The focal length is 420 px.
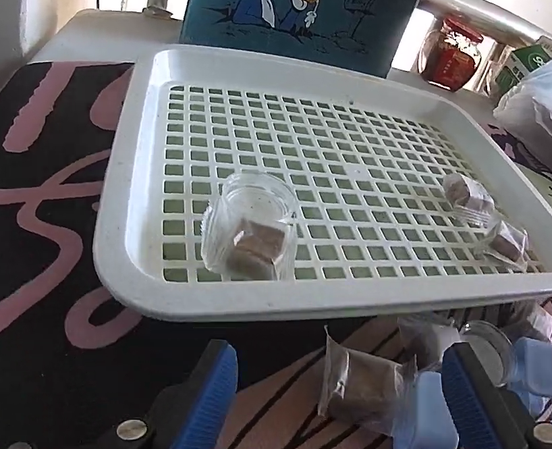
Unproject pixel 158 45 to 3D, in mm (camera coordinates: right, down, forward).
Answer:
(-130, -189, 403)

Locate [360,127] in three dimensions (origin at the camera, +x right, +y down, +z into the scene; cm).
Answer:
(7.0, -8.4, 34.3)

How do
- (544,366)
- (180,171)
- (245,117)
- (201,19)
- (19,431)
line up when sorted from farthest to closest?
(201,19) → (245,117) → (180,171) → (544,366) → (19,431)

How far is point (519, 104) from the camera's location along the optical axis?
0.460 m

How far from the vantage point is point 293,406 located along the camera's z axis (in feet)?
0.536

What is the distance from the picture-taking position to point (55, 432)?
12.8 cm

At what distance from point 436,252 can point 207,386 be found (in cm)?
19.0

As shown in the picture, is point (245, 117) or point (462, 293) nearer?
point (462, 293)

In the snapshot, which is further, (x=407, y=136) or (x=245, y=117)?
(x=407, y=136)

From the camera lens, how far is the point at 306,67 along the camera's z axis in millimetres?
347

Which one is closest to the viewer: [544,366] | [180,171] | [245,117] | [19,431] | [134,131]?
[19,431]

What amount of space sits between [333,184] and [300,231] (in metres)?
0.059

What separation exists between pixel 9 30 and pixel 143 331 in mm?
370

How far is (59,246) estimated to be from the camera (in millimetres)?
192

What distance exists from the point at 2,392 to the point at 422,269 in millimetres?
223

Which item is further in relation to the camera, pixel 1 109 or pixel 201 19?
pixel 201 19

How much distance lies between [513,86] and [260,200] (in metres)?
0.522

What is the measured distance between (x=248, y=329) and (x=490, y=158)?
28.2cm

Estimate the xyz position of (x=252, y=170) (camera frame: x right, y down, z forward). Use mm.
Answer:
(-15, -33, 257)

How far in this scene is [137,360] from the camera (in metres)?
0.161

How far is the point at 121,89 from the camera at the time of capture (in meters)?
0.312

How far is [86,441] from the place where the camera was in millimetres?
130

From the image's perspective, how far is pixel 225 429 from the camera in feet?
0.490
